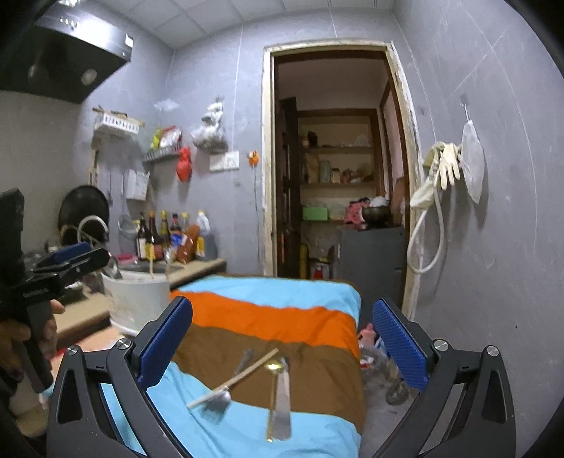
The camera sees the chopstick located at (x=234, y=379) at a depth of 26 centimetres.
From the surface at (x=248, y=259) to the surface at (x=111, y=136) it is 105 centimetres.
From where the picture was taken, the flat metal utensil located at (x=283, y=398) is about 23 centimetres away.
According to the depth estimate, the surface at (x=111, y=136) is 82 centimetres from the camera.
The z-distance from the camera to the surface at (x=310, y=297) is 57 centimetres.
